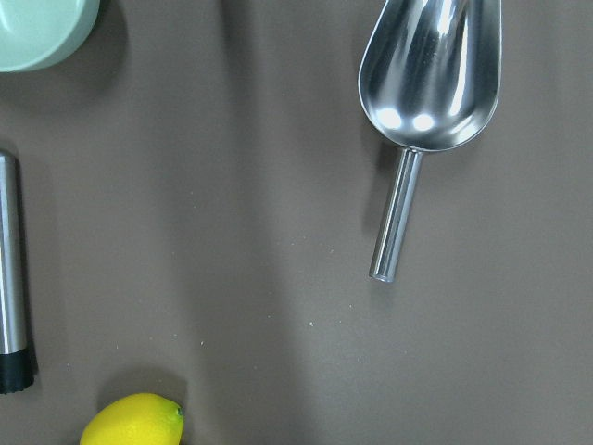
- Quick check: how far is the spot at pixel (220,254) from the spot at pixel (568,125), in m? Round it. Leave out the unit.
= 0.29
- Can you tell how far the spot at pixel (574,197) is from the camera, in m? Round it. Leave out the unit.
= 0.34
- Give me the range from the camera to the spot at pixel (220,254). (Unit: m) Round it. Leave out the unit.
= 0.36
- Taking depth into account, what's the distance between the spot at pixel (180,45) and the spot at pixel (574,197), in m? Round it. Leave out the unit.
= 0.34
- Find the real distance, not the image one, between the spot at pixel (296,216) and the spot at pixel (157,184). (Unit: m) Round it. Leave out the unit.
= 0.12
